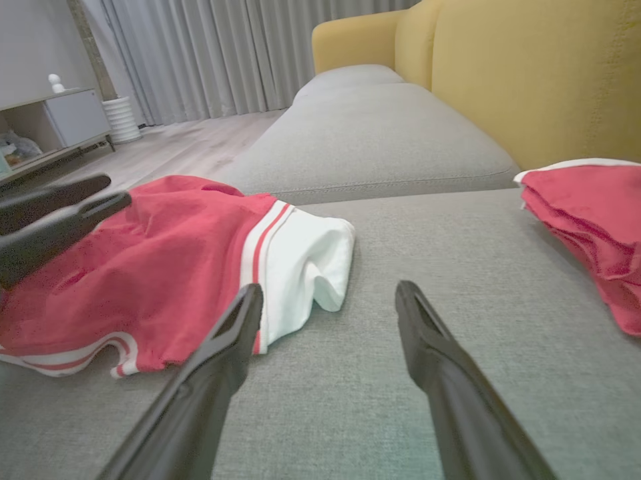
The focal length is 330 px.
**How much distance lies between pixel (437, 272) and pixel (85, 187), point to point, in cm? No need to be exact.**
approx. 27 cm

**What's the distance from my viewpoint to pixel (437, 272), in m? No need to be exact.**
approx. 0.24 m

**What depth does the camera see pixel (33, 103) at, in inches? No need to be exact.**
approx. 85 in

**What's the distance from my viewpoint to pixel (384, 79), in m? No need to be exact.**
approx. 1.63 m

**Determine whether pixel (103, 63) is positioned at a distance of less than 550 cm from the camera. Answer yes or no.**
yes

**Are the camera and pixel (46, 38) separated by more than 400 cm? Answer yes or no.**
no

